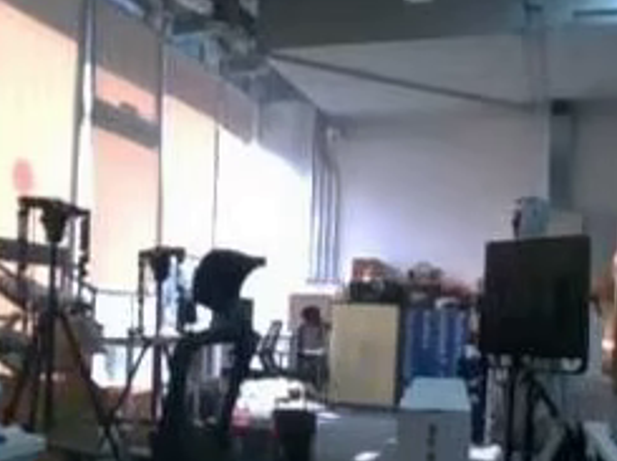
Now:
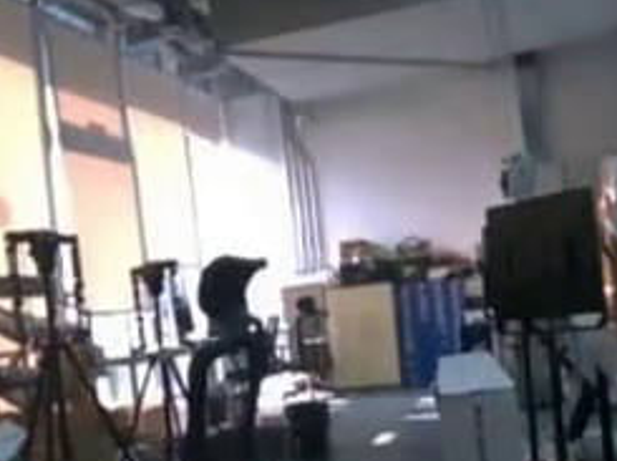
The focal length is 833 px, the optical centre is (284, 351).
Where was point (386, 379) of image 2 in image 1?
[380, 400]
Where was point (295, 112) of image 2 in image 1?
[328, 123]
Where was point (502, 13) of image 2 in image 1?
[544, 58]
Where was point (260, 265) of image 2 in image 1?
[259, 263]
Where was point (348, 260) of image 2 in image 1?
[360, 278]
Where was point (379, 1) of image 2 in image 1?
[424, 27]
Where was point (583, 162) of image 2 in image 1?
[603, 216]
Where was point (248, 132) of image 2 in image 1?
[279, 136]
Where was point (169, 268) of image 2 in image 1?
[177, 256]
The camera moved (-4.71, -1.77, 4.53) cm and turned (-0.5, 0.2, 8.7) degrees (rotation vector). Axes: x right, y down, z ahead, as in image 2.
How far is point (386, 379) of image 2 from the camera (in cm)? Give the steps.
Match in image 1: (380, 400)
Lens distortion: small
Corrected for the turn = (380, 400) rotated by (0.5, -0.2, -8.7) degrees = (383, 378)
Shift in x = 383 - 386 = -3 px, too small to triangulate
Depth ≈ 824.0 cm
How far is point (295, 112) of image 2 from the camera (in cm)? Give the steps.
Match in image 1: (328, 123)
Lens distortion: small
Corrected for the turn = (328, 123) rotated by (0.5, -0.2, -8.7) degrees = (290, 111)
Shift in x = 290 - 295 = -5 px, too small to triangulate
Depth ≈ 851.6 cm
